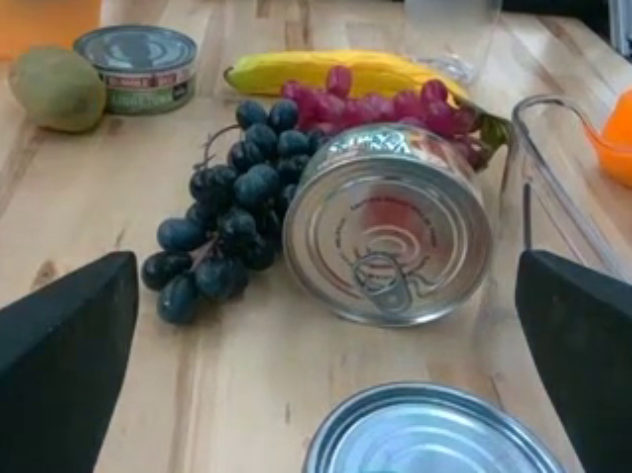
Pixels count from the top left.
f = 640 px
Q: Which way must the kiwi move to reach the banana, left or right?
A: Right.
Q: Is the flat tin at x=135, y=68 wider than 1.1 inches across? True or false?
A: True.
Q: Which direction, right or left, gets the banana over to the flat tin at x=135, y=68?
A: Left.
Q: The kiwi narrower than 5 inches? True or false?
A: True.
